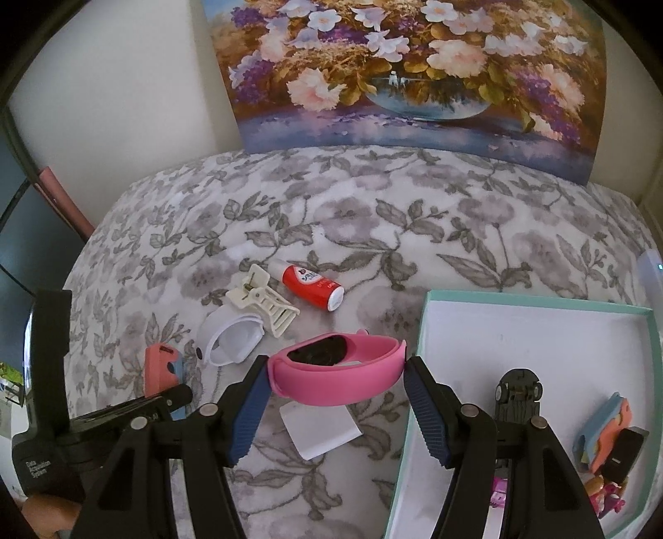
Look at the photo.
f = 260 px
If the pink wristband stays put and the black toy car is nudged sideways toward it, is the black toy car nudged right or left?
left
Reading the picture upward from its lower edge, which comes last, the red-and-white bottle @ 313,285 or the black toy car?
the red-and-white bottle
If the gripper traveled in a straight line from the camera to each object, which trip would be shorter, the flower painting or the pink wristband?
the pink wristband
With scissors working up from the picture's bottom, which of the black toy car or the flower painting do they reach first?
the black toy car
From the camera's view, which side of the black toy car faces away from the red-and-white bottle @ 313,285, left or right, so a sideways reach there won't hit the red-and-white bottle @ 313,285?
right
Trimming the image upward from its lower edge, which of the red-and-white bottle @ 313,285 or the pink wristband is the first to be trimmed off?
the pink wristband
